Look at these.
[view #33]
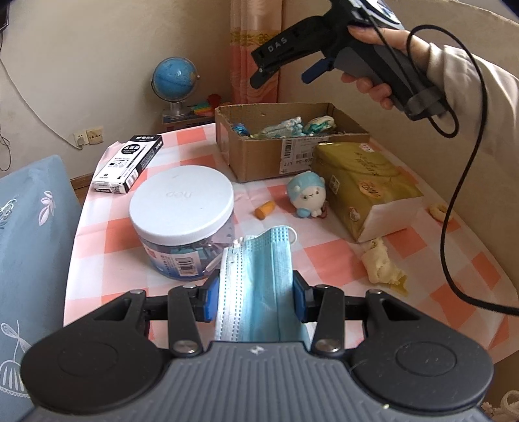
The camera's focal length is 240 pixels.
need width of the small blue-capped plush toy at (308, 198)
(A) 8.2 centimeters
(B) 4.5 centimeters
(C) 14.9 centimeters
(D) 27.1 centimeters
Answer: B
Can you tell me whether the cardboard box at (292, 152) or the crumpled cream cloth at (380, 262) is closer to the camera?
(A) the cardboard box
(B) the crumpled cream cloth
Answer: B
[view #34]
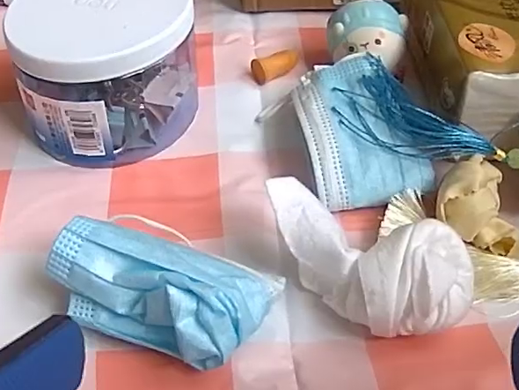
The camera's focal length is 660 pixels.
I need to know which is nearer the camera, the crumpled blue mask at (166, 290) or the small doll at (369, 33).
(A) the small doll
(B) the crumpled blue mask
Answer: B
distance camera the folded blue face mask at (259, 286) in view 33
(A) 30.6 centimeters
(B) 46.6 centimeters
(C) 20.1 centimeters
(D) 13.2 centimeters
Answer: D
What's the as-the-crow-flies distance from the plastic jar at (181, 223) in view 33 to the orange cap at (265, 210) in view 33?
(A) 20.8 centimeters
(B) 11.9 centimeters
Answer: B
